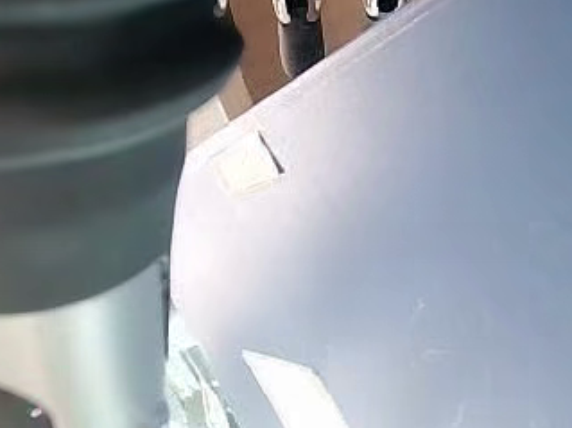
Need depth of the point at <393, 72> from the camera. (Unit: m)
Answer: 0.090 metres
How far back from the lens is the point at <438, 131>? (Unit: m)
Answer: 0.090 metres
What is the depth value of the point at <104, 292>? (Unit: m)
Answer: 0.079 metres
Distance of the point at <334, 197> from the lens? (Unit: m)
Answer: 0.123 metres
Find the depth of the point at <488, 355>. (Unit: m)
Answer: 0.104 metres
Give me the range from the camera to the point at <160, 282>. (Unit: m)
Answer: 0.091 metres
